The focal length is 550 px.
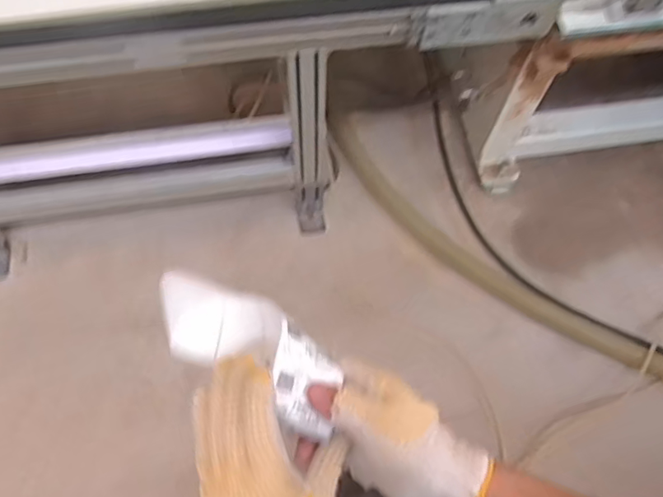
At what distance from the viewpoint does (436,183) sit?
1.71m

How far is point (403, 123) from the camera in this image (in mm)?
1784

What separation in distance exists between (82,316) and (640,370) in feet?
5.15

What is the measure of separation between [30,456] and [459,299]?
121.8 centimetres

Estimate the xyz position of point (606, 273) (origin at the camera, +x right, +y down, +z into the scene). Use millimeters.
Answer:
(800, 73, 1585)

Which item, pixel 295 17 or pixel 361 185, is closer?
pixel 295 17

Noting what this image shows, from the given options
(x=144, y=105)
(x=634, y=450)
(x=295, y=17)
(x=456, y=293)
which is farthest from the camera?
(x=144, y=105)

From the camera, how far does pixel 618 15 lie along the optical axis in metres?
1.18

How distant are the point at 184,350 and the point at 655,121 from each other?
177.9 cm

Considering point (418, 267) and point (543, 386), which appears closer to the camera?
point (543, 386)

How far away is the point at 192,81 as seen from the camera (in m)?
1.73

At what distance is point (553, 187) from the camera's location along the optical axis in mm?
1685

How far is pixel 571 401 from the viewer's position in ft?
4.58

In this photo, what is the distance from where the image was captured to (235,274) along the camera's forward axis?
1628mm

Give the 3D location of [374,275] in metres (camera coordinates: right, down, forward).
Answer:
(0.127, 0.079, 1.615)

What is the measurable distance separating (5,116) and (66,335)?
65.3 centimetres

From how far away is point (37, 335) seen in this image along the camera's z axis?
1553 mm

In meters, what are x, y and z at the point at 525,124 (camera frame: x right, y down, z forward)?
(0.576, -0.367, 1.616)

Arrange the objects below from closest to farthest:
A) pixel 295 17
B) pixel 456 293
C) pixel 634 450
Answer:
pixel 295 17 → pixel 634 450 → pixel 456 293

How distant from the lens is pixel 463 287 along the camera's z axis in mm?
1578

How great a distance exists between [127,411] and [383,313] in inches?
29.03

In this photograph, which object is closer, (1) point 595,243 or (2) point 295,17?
(2) point 295,17

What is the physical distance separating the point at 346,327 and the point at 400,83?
0.82 meters
